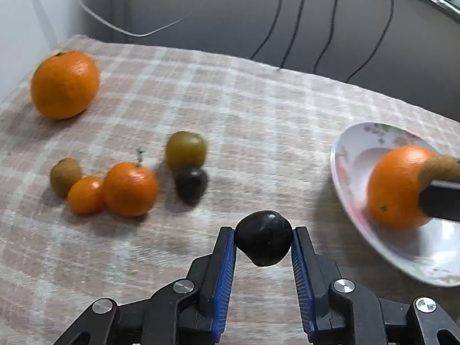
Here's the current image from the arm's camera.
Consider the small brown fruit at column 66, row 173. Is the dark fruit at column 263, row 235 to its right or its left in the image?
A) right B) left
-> A)
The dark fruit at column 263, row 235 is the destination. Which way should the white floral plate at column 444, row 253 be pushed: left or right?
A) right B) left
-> B)
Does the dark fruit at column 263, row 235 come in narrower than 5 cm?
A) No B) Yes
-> B)
